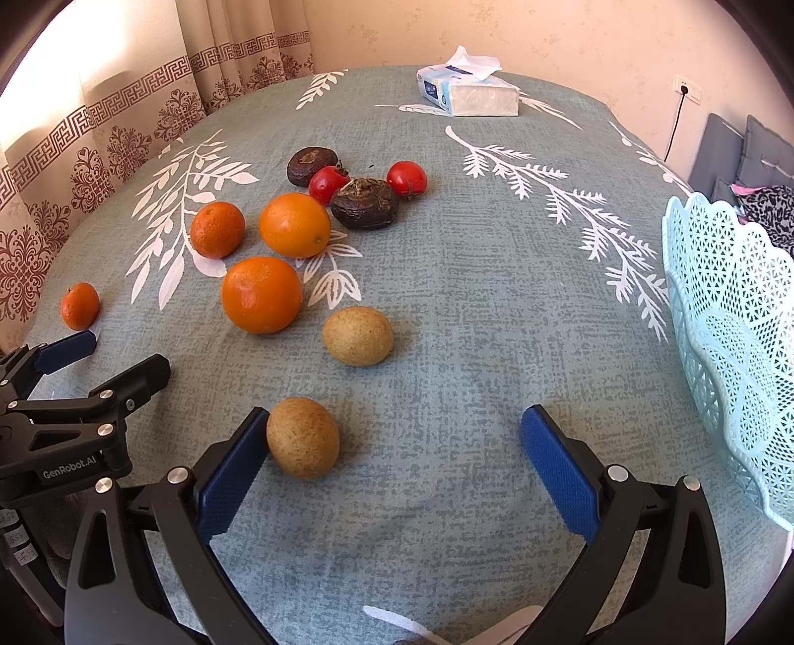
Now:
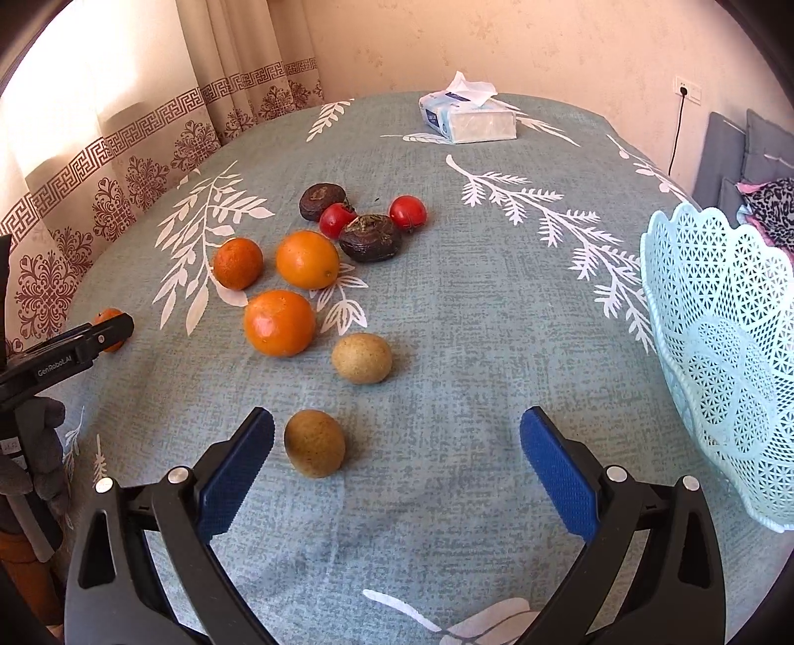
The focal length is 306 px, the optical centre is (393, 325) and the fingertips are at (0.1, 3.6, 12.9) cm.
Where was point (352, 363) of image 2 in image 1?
[347, 341]
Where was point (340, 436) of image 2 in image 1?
[334, 430]
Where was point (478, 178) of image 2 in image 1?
[480, 150]
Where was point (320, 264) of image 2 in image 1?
[309, 229]
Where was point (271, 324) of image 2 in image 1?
[251, 295]
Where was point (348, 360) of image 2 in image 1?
[343, 337]
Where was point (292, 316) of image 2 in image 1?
[276, 286]
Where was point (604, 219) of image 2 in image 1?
[610, 202]
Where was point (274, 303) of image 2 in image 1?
[256, 271]
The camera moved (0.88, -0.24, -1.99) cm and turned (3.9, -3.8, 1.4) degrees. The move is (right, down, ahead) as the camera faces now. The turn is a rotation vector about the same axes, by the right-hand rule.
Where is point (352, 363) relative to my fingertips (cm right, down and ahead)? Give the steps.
Same point in image 1: (347, 341)
Lens distortion: small
Corrected for the turn = (347, 341) rotated by (-3.9, 3.8, -1.4) degrees = (368, 363)
Parallax in x = 368 - 352 = 16 px
Pixels from centre = 368 - 393 = -25 px
Depth = (focal length × move right - pixels from centre × move ahead) / parallax = (306 × 0.88 - (-25) × (-1.99)) / 16 = (269.28 - 49.75) / 16 = 219.53 / 16 = 13.7 cm
Right of the camera = (x - centre x) × depth / focal length = (352 - 393) × 13.7 / 306 = -1.8 cm
Down from the camera = (y - centre y) × depth / focal length = (363 - 325) × 13.7 / 306 = 1.7 cm
Offset = (right, down, depth) - fingertips = (-1.8, 1.7, 13.7) - (0.1, 3.6, 12.9) = (-1.9, -1.9, 0.8) cm
If I closed now, would that point be between the fingertips? maybe
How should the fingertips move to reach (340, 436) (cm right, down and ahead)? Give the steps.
Same point in image 1: (334, 430)
Lens distortion: too large to triangulate
Estimated depth ≈ 11.4 cm
Right of the camera ≈ -2.1 cm
Down from the camera ≈ 4.4 cm
Offset = (right, down, depth) - fingertips = (-2.1, 4.4, 11.4) - (0.1, 3.6, 12.9) = (-2.2, 0.8, -1.5) cm
If I closed now, would that point be between the fingertips? maybe
